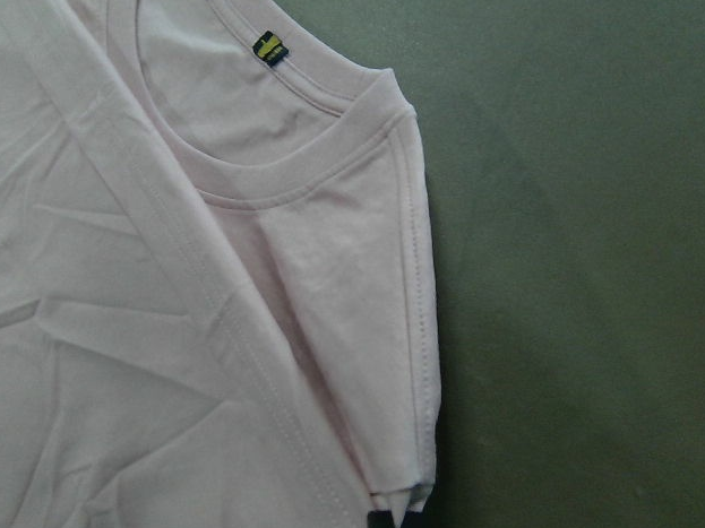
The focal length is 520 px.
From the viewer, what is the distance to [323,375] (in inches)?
7.90

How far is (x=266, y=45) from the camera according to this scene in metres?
0.244

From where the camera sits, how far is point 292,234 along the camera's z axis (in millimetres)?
222

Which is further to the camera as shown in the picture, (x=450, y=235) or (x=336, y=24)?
(x=336, y=24)

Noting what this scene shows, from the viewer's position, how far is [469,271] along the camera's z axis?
0.691 feet

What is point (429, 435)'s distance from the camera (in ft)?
0.560

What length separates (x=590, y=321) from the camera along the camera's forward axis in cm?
20.0

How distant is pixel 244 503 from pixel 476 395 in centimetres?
9.7

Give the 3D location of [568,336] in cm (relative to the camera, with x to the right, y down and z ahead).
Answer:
(8.3, 2.8, 20.1)

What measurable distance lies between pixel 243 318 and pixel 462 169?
108 millimetres

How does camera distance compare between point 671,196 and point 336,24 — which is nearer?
point 671,196

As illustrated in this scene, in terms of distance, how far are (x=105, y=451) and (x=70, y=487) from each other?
0.80 inches

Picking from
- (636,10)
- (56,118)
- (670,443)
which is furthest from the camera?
(56,118)

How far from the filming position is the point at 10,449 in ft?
0.738

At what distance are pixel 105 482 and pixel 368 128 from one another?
0.593ft

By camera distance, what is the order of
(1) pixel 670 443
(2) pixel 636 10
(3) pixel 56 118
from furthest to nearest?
(3) pixel 56 118 → (2) pixel 636 10 → (1) pixel 670 443

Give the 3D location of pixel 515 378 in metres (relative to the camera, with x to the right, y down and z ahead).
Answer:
(0.063, 0.044, 0.201)

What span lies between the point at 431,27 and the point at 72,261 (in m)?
0.193

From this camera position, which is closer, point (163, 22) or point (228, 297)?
point (228, 297)

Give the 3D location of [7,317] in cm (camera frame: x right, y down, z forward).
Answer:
(-15.8, 2.4, 23.9)

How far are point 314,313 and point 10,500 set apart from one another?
0.152 meters

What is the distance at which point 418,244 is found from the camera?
0.204 m

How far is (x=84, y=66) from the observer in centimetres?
25.3
